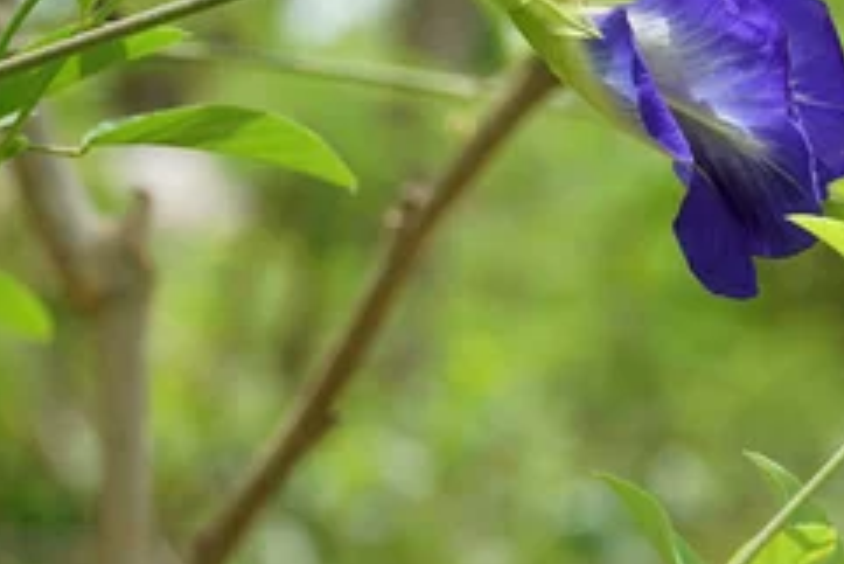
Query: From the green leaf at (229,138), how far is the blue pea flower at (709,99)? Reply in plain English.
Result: The actual distance between the green leaf at (229,138) and the blue pea flower at (709,99) is close to 2.6 inches.
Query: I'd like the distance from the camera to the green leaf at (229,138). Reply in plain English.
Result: From the look of it, the green leaf at (229,138) is 15.2 inches from the camera.
